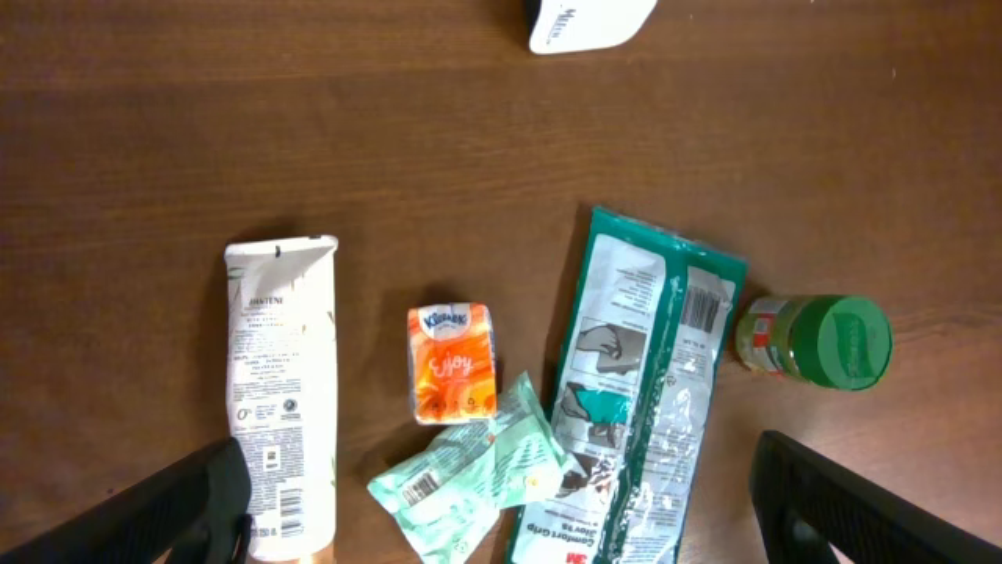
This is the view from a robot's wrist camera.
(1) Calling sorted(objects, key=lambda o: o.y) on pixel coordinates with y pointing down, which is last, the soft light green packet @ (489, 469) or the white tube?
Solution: The soft light green packet
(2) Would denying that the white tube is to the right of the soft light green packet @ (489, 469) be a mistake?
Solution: No
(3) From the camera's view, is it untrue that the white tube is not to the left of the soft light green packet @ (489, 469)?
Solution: Yes
